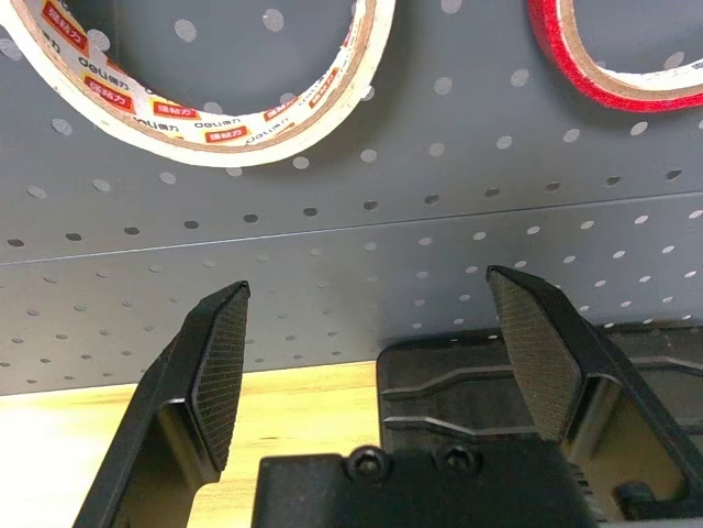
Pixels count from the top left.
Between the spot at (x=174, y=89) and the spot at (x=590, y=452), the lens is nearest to the spot at (x=590, y=452).
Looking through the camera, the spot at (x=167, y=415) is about 8 cm away.
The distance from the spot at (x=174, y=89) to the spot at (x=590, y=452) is 17 cm.
